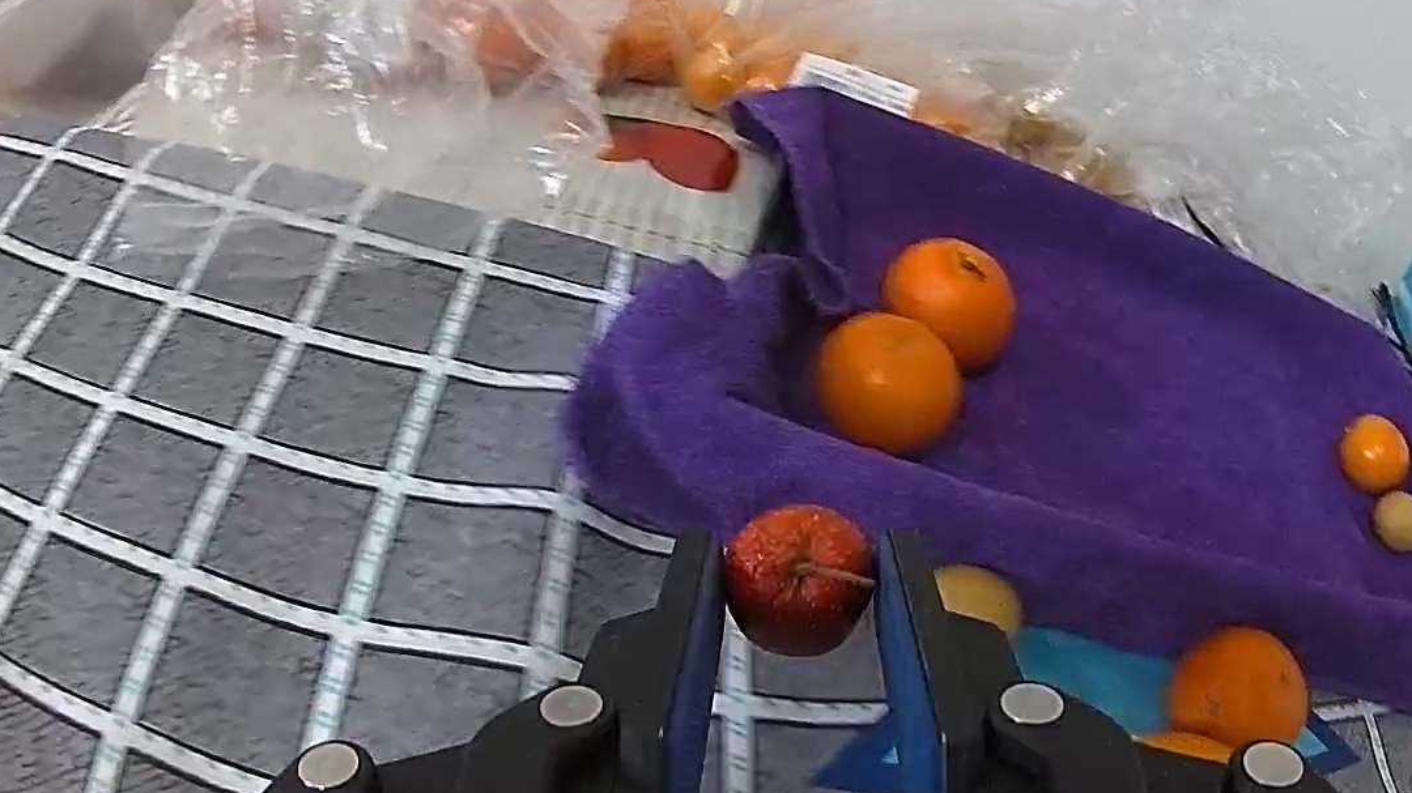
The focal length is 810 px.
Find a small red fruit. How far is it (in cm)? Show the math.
Pixel: (798, 570)
Edges: (799, 504), (799, 655)
Span in the image = 655 − 504 = 151 px
Actual span ≈ 2.2 cm
Distance = focal length × actual span ÷ span in the image = 810 × 2.2 ÷ 151 = 11.8 cm
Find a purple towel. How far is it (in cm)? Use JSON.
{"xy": [1139, 464], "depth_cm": 25.2}
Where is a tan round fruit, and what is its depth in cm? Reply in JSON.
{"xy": [979, 582], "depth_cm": 17.3}
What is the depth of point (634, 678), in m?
0.082
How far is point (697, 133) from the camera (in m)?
0.346
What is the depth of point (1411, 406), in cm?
30.8
